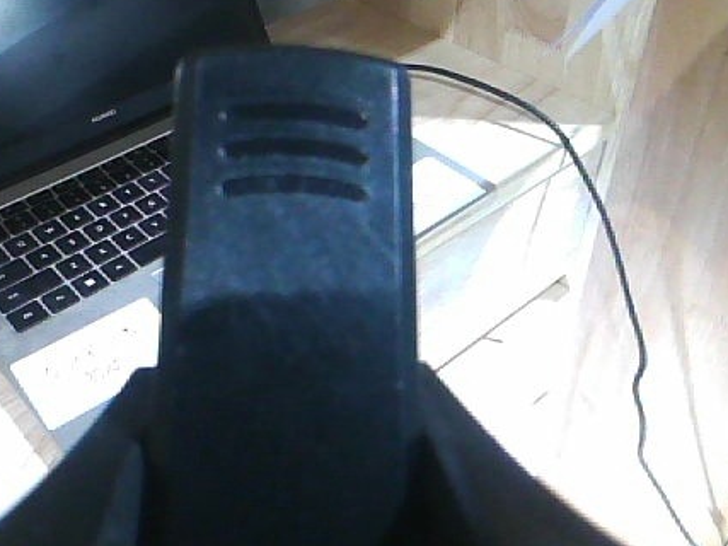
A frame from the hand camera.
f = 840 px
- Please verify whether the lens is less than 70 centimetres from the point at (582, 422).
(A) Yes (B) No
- B
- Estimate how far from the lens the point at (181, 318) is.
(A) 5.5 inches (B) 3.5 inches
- B
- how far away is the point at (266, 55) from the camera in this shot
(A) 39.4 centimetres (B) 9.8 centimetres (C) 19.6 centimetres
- B
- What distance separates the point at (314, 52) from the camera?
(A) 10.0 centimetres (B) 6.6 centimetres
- A
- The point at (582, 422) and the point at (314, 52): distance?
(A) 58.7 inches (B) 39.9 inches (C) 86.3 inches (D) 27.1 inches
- B
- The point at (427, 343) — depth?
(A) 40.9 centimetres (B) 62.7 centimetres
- B
